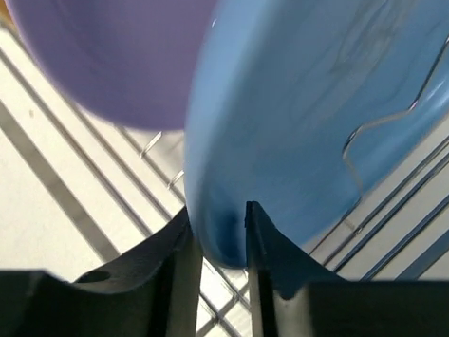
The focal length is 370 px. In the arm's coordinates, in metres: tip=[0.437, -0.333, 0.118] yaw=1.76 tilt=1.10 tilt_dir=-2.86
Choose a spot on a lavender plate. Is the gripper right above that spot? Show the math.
Lavender plate: at (108, 18)
Going straight down, the gripper lands at: (224, 206)
Gap right in the picture ≈ -0.046 m
Gap up in the picture ≈ 0.077 m
Picture right, in the arm's axes = (cos(yaw), sin(yaw)) = (cos(1.76), sin(1.76)) = (-0.188, 0.982)
Picture up, in the arm's axes = (-sin(yaw), cos(yaw)) = (-0.982, -0.188)
Move = gap right × picture right + gap up × picture up = -0.046 × (-0.188, 0.982) + 0.077 × (-0.982, -0.188) = (-0.067, -0.060) m
Goal = tip + move = (0.437, -0.333) + (-0.067, -0.060) = (0.370, -0.393) m
Length of the move = √((-0.067)² + (-0.060)²) = 0.090 m
Lined up (within 0.02 m)? 0.090 ≥ 0.02, so no
